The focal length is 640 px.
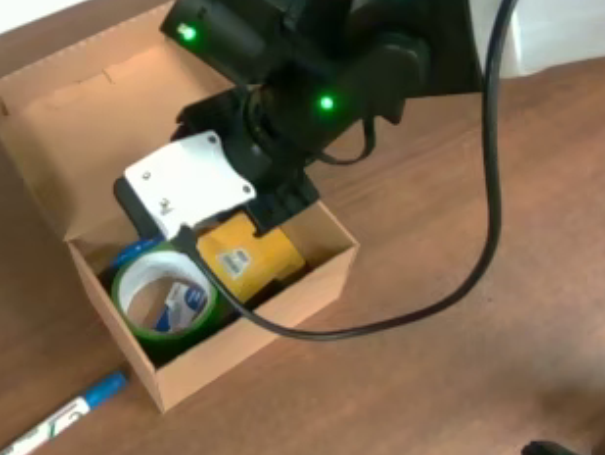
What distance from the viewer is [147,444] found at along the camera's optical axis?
507 millimetres

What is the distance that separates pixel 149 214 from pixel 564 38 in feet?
0.79

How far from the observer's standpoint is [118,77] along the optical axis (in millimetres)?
557

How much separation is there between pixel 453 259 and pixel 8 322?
16.61 inches

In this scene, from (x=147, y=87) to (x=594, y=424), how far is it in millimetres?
479

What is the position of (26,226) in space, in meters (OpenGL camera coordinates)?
(-0.274, 0.001, -0.601)

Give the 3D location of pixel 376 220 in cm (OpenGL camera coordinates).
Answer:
(7.1, 0.6, -64.9)

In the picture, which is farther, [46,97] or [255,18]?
[46,97]

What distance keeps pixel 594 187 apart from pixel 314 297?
34.1 cm

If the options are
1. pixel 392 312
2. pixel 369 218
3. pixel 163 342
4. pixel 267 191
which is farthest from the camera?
pixel 369 218

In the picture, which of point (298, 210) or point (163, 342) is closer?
point (298, 210)

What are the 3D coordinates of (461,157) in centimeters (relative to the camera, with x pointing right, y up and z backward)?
(16.3, 7.3, -70.1)

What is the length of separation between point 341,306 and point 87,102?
29.3 centimetres

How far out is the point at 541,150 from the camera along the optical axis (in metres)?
0.72

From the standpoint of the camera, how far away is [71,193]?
501 millimetres

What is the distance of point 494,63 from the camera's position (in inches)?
11.24

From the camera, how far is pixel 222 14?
33.0cm

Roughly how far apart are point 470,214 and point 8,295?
45.7 centimetres

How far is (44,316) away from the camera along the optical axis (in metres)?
0.55

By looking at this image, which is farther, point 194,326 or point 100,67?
point 100,67

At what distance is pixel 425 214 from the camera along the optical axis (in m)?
0.66

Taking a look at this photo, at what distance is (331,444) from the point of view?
52.7cm

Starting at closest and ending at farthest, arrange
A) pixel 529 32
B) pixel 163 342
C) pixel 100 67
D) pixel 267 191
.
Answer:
pixel 529 32 < pixel 267 191 < pixel 163 342 < pixel 100 67
